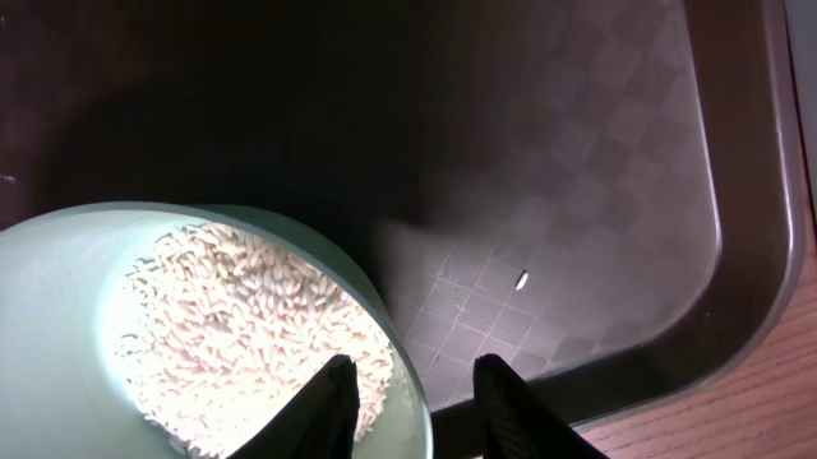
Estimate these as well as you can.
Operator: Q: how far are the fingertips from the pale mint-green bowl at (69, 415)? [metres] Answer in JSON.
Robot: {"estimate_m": 0.108}
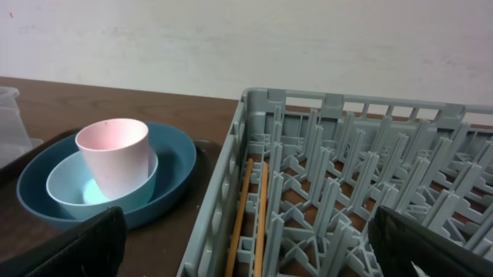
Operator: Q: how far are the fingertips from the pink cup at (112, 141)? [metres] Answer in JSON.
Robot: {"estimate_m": 0.277}
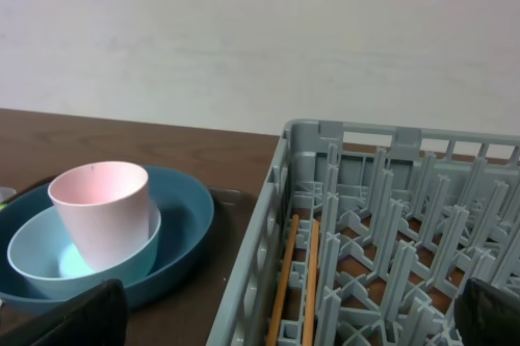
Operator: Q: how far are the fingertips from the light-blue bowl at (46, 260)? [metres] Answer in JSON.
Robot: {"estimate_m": 0.289}
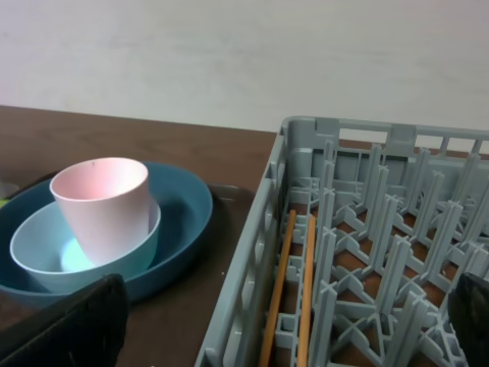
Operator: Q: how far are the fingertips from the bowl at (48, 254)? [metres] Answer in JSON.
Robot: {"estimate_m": 0.289}
